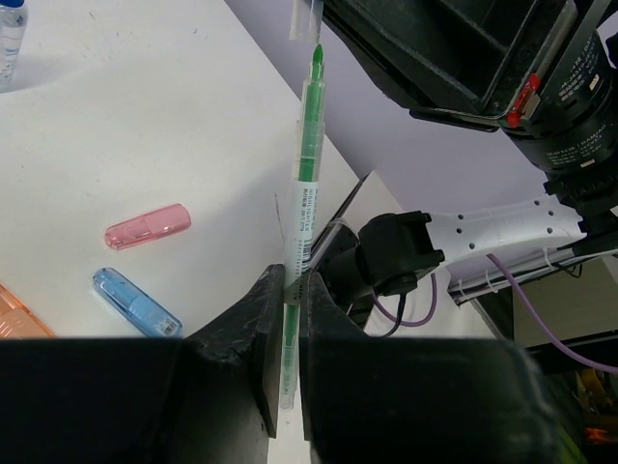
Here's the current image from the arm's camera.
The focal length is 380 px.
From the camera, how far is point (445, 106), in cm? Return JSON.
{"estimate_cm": 14.8}
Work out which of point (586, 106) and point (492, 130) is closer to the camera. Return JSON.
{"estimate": "point (492, 130)"}
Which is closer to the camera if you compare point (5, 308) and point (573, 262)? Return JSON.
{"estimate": "point (5, 308)"}
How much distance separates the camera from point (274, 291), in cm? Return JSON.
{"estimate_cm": 11.5}
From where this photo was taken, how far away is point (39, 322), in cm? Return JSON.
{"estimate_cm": 26.7}
